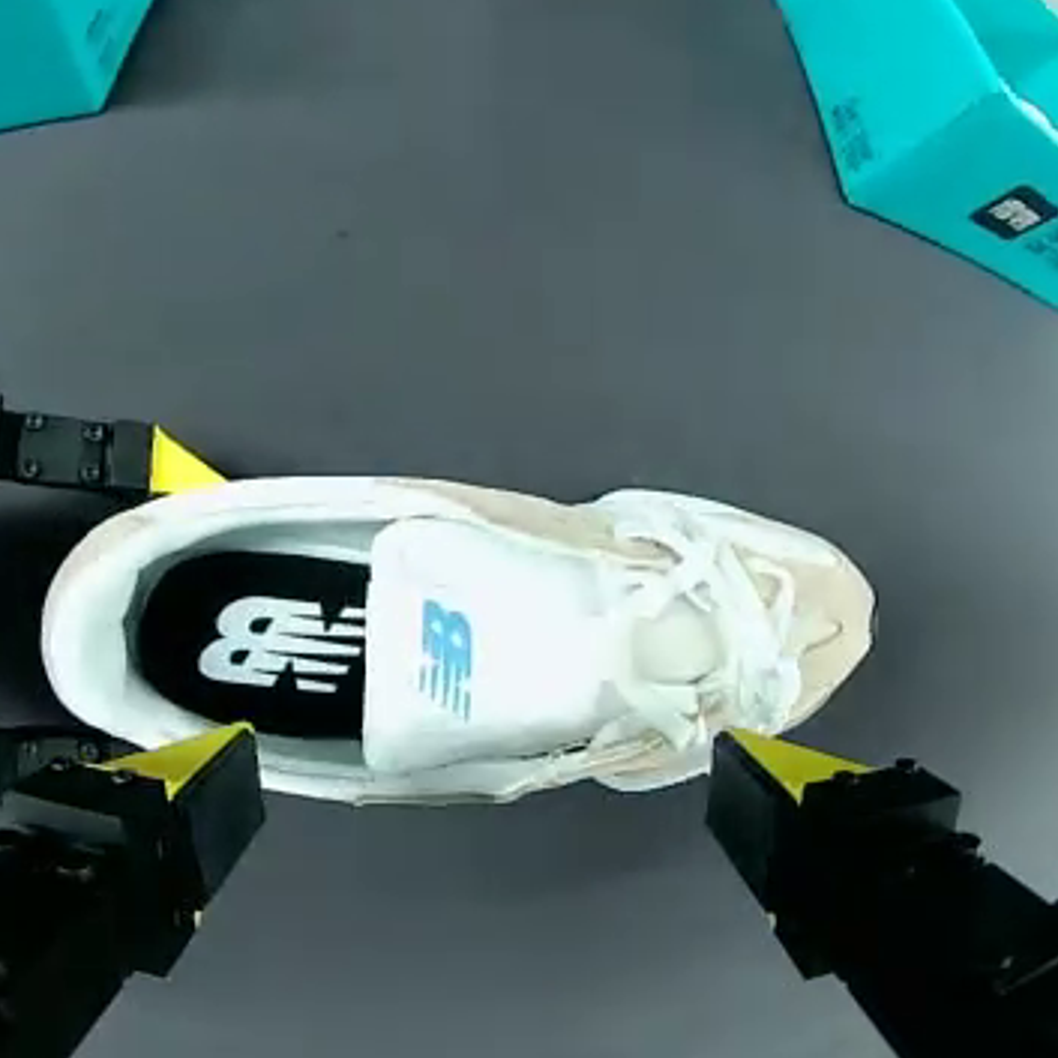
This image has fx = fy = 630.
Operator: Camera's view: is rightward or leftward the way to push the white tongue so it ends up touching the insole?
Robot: Leftward
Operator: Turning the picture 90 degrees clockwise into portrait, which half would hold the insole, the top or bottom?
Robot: Top
